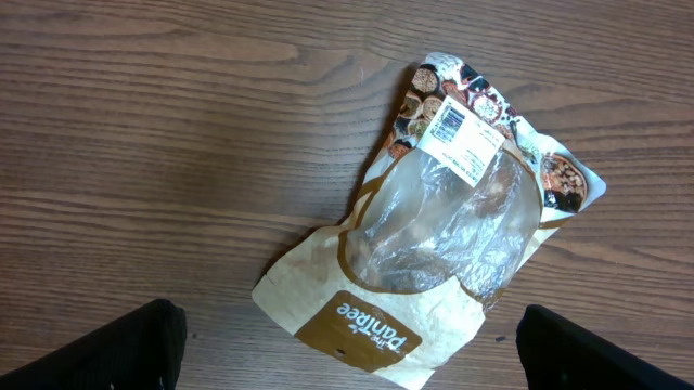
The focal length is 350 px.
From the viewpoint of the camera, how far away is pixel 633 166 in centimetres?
28.6

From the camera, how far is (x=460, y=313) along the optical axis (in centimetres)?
22.5

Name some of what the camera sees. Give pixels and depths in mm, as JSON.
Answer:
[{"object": "bag", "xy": [445, 234], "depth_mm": 220}]

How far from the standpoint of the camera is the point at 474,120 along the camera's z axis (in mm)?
218

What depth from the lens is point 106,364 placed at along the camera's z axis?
0.069 m

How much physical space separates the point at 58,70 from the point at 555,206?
0.350m

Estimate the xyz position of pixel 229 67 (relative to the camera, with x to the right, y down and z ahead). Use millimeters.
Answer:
(-85, -91, 249)

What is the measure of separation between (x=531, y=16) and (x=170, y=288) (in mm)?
340

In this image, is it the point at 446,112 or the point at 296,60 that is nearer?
the point at 446,112

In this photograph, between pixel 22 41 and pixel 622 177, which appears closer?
pixel 22 41

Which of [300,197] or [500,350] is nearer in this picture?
[300,197]

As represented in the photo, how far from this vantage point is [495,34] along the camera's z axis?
0.265 m

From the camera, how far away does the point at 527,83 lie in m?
0.271

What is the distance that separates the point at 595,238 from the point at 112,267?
14.84 inches

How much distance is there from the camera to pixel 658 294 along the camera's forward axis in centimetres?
29.8

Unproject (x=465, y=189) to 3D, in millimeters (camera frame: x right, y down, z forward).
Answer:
(73, -5, 221)

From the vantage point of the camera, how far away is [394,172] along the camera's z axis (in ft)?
0.726

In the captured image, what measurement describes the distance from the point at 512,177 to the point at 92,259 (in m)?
0.295
